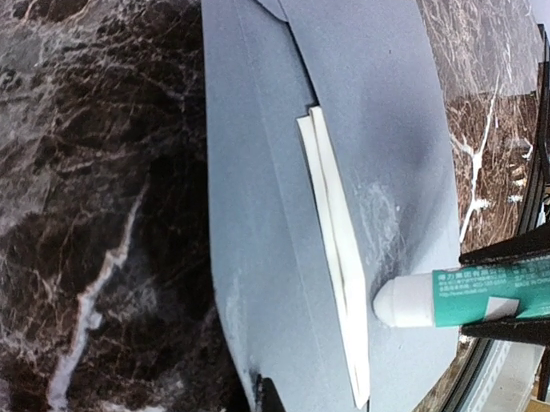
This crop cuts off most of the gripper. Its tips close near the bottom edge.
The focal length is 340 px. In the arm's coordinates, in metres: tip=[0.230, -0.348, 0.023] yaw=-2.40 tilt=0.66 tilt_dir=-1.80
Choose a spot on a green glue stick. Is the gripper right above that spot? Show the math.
Green glue stick: at (532, 288)
Where the gripper would land: (240, 380)
Gap right in the picture ≈ 0.083 m
Gap up in the picture ≈ 0.024 m
Picture right, in the arm's axes = (cos(yaw), sin(yaw)) = (cos(-2.40), sin(-2.40)) = (-0.737, -0.675)
Picture up, in the arm's axes = (-sin(yaw), cos(yaw)) = (0.675, -0.737)
Move = gap right * picture right + gap up * picture up = 0.083 * (-0.737, -0.675) + 0.024 * (0.675, -0.737) = (-0.045, -0.074) m
Target = tip + move = (0.230, -0.348) + (-0.045, -0.074) = (0.185, -0.422) m
Length of the move = sqrt((-0.045)^2 + (-0.074)^2) = 0.087 m
Lined up (within 0.02 m)? 0.087 >= 0.02, so no
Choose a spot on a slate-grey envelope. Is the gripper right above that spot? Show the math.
Slate-grey envelope: at (290, 48)
Where the gripper would land: (240, 380)
Gap right in the picture ≈ 0.017 m
Gap up in the picture ≈ 0.103 m
Picture right, in the arm's axes = (cos(yaw), sin(yaw)) = (cos(-2.40), sin(-2.40)) = (-0.737, -0.675)
Picture up, in the arm's axes = (-sin(yaw), cos(yaw)) = (0.675, -0.737)
Move = gap right * picture right + gap up * picture up = 0.017 * (-0.737, -0.675) + 0.103 * (0.675, -0.737) = (0.057, -0.087) m
Target = tip + move = (0.230, -0.348) + (0.057, -0.087) = (0.287, -0.435) m
Length of the move = sqrt(0.057^2 + (-0.087)^2) = 0.104 m
Lined up (within 0.02 m)? 0.104 >= 0.02, so no
